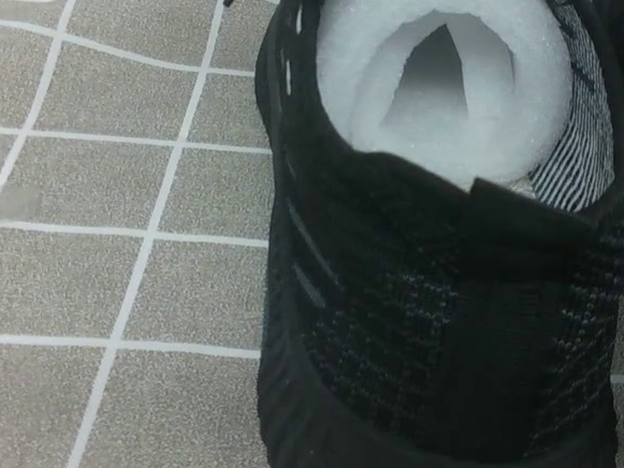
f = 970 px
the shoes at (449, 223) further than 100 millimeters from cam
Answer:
yes
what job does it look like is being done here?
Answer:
Probably handling or packing a shoe
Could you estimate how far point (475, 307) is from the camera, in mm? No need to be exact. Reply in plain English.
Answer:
Point (475, 307) appears at a camera distance of 183 millimeters.
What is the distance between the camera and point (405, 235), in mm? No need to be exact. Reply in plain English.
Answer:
Measured from the camera, point (405, 235) is 181 millimeters away.
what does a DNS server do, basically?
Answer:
Translates domain names into IP addresses
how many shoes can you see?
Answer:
There is one shoe in view.
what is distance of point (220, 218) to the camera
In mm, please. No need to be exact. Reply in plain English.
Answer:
In camera coordinates, point (220, 218) has a depth of 293 millimeters.
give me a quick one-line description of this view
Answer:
A close-up from above of a black knit shoe with white foam stuffed in its opening, over a grey-beige surface with a white grid pattern.
